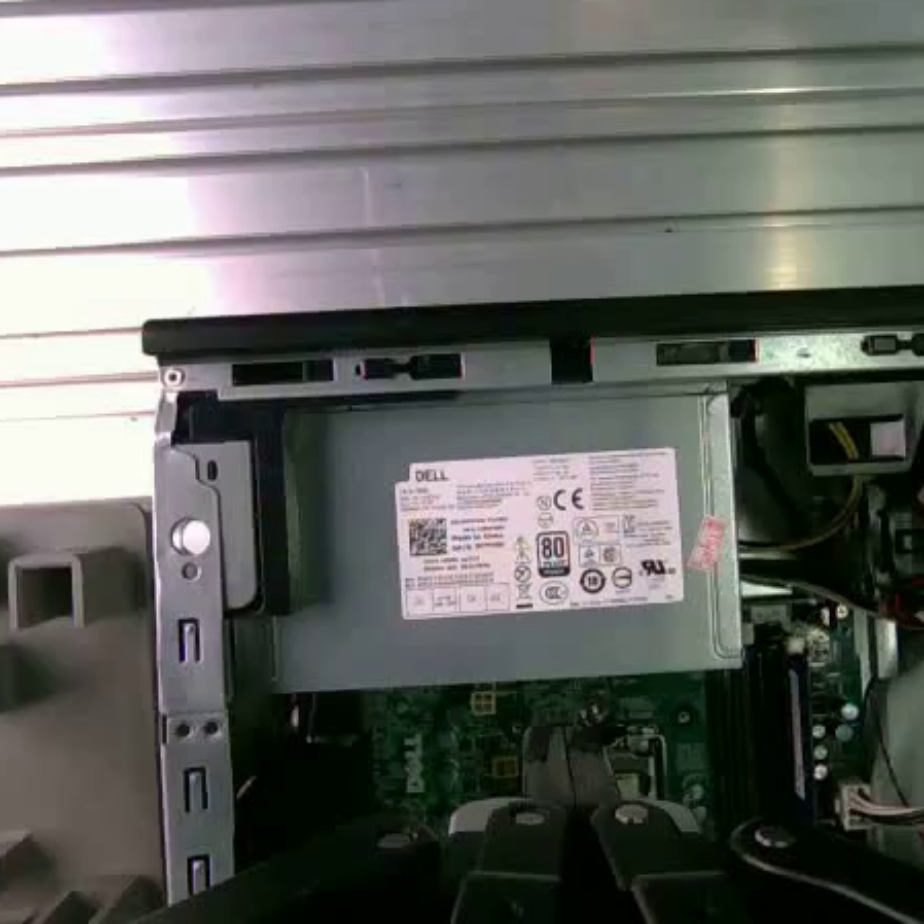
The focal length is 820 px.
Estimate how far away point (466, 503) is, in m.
0.223
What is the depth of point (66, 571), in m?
0.354
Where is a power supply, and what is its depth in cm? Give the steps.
Pixel: (517, 534)
Edges: (495, 396), (510, 680)
Span in the image = √((510 − 495)² + (680 − 396)²) = 284 px
Real span ≈ 7.8 cm
Distance from the camera = focal length × real span / span in the image = 820 × 7.8 / 284 = 22.5 cm
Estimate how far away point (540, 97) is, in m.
0.387
